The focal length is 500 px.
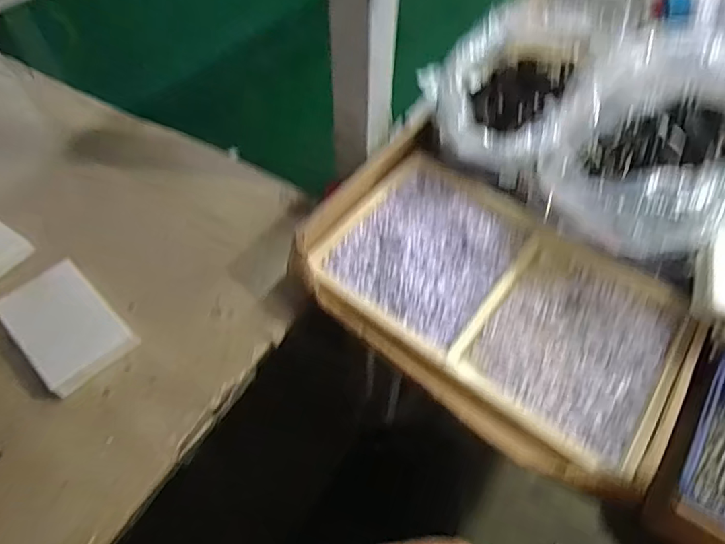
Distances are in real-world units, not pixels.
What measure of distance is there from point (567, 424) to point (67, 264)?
0.472m

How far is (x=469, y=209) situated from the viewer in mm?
514

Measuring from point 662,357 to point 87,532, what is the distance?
1.572 ft

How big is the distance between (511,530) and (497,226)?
87.6 centimetres

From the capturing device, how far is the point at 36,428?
41.8cm

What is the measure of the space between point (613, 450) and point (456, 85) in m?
0.351

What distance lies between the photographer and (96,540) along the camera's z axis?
369mm

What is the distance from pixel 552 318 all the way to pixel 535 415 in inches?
3.81

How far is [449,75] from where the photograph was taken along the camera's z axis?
0.474 meters

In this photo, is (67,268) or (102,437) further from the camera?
(67,268)

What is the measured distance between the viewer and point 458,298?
0.463m

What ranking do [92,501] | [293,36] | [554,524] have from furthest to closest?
[554,524] → [293,36] → [92,501]

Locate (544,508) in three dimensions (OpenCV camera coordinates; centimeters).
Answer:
(40.6, 52.4, 108.9)

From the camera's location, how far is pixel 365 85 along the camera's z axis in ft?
1.441

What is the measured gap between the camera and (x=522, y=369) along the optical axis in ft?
1.402

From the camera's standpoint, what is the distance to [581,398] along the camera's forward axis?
1.346 ft

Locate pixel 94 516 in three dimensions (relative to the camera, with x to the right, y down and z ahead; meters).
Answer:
(-0.195, 0.178, 0.380)

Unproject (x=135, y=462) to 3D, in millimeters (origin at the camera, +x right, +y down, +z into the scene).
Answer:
(-174, 147, 400)

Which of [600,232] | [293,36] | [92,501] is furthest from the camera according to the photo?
[293,36]

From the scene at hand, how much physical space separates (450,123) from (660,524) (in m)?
0.385

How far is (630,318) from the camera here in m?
0.444

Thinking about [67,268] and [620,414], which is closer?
[620,414]

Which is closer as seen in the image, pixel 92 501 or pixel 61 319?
pixel 92 501
